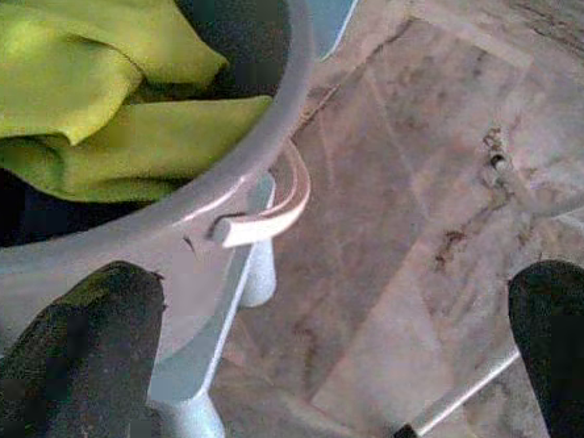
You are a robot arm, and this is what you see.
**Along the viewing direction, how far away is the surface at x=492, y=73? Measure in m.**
That's 1.210m.

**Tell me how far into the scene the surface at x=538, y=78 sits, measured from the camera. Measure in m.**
The depth is 1.225m.

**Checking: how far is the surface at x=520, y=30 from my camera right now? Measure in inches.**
51.5in from the camera.

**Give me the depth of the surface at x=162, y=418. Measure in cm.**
The camera is 64.5cm from the surface at x=162, y=418.

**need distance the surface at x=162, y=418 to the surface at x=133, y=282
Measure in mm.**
approx 618mm

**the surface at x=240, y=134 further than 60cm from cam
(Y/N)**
N.

